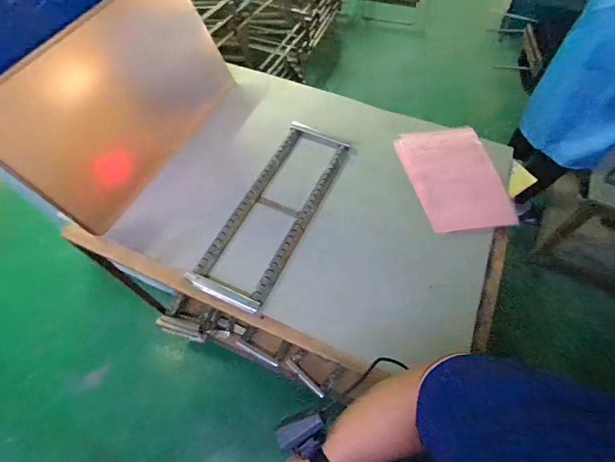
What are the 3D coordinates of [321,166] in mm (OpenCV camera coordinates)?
(37, -168, 933)

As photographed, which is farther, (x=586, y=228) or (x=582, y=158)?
(x=586, y=228)

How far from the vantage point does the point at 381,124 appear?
1.01 m

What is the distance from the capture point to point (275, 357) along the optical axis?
1.35 meters

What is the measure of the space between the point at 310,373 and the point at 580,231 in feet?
4.83

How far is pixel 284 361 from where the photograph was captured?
4.435ft

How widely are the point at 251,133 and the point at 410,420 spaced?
83.6cm

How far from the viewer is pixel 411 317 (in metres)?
0.84

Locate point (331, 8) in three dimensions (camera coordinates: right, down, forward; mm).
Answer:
(168, -1565, 2526)

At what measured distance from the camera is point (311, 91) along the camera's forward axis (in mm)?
1037

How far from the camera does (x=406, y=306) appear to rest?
861mm

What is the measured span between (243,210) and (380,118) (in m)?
0.47

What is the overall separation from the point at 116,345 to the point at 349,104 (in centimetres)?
157.0

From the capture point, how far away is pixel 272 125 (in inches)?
40.14

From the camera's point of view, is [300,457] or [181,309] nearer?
[300,457]

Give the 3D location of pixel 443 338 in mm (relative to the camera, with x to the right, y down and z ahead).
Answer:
(292, 230, 767)

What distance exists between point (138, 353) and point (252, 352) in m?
0.65

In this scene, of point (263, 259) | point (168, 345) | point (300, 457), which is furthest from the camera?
point (168, 345)

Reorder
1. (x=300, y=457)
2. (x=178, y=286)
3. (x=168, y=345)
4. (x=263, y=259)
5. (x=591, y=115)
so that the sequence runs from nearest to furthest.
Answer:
(x=300, y=457) < (x=178, y=286) < (x=263, y=259) < (x=591, y=115) < (x=168, y=345)

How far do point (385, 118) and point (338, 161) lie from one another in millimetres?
200

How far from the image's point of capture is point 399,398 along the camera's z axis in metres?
0.43

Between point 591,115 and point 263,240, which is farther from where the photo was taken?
point 591,115

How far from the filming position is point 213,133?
1518mm
